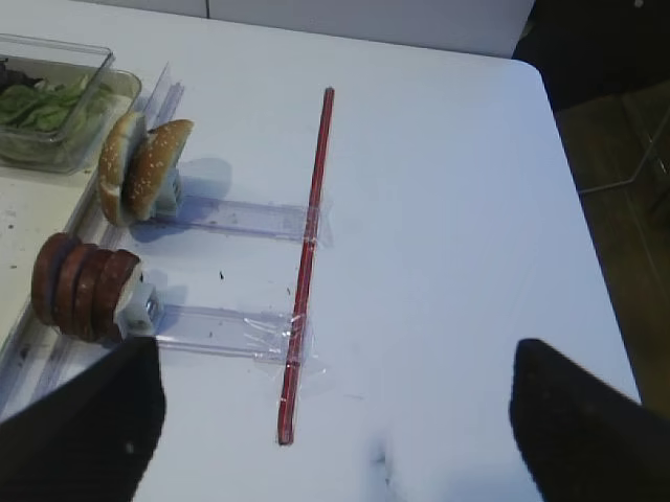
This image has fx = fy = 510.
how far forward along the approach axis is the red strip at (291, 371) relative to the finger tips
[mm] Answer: About 217 mm
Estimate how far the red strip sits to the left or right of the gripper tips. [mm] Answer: Left: 33 mm
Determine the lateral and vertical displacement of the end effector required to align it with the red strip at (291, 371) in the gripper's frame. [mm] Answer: Left: 33 mm and down: 160 mm
